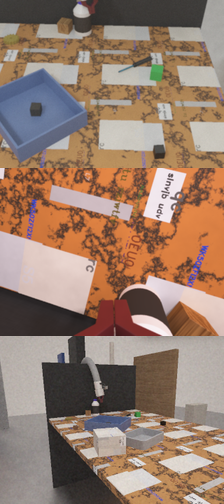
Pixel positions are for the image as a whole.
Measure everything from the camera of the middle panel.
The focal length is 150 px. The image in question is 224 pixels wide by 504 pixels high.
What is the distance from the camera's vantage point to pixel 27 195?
232 millimetres

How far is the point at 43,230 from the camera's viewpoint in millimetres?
238

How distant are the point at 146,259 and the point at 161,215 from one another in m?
0.06

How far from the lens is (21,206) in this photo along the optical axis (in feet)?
0.78

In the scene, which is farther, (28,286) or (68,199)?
(28,286)

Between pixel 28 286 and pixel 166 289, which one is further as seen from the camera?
pixel 28 286

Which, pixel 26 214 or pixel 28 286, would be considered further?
pixel 28 286

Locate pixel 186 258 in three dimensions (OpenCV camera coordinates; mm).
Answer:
(103, 9, 214)

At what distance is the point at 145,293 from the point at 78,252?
0.11 metres

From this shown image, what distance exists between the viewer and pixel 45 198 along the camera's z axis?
0.750 feet

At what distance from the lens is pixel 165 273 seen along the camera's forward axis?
222mm

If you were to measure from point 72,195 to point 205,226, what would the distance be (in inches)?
7.35

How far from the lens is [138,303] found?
0.574 feet

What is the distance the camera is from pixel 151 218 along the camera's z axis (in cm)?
21.2

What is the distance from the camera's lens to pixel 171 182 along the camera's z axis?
0.657ft

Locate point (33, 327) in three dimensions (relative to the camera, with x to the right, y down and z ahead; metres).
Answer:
(-0.114, 0.110, 0.224)

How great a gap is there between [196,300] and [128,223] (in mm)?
148
